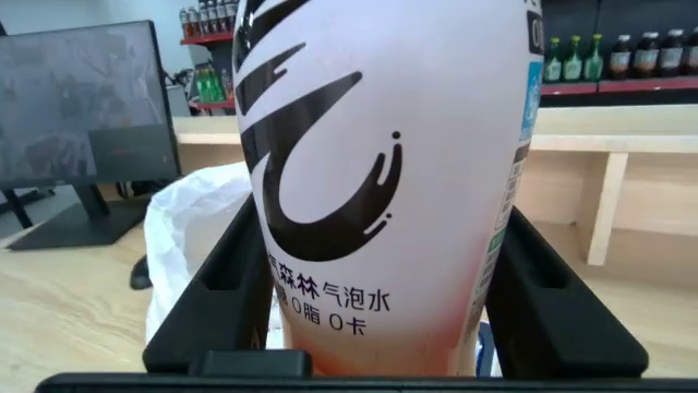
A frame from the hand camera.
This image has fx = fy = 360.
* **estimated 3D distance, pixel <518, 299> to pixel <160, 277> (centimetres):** 45.1
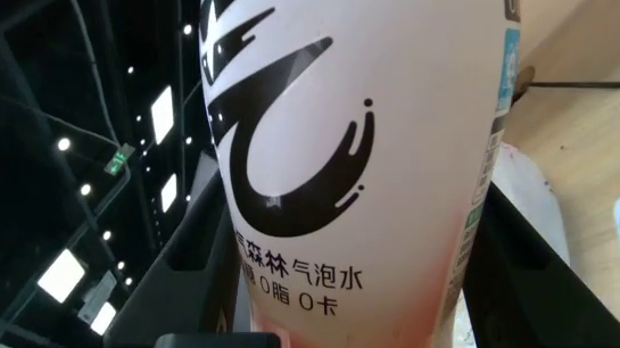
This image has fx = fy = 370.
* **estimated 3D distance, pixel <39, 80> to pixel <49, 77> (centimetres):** 9.1
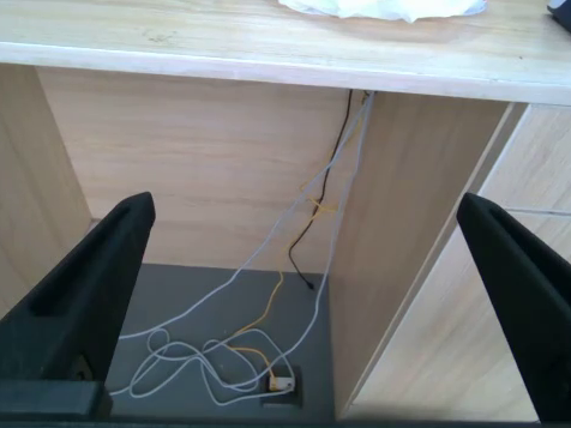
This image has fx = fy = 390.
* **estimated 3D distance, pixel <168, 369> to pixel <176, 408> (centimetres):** 11.0
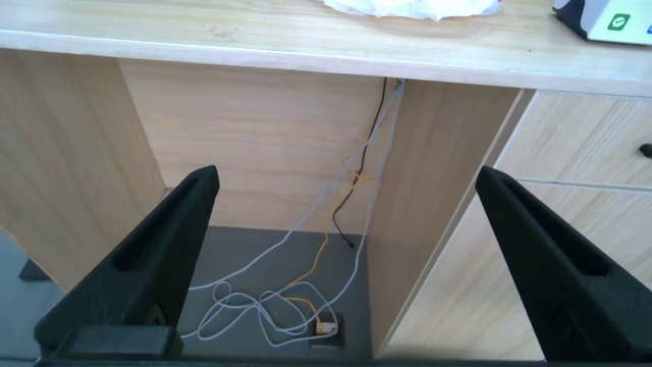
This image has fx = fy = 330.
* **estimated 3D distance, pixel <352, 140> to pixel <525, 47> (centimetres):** 67.4
